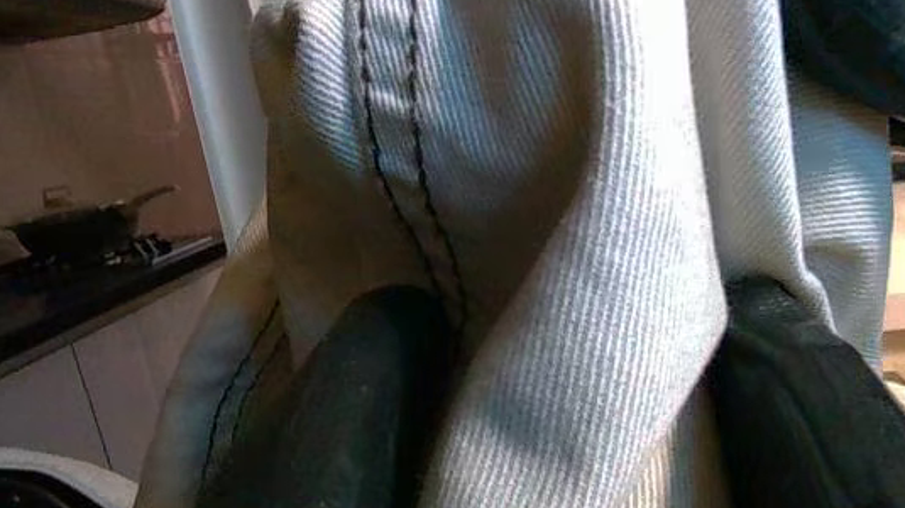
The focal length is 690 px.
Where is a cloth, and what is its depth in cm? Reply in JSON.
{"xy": [540, 115], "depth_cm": 7.5}
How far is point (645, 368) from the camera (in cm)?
6.5
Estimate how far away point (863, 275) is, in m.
0.09
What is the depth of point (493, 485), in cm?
6.4
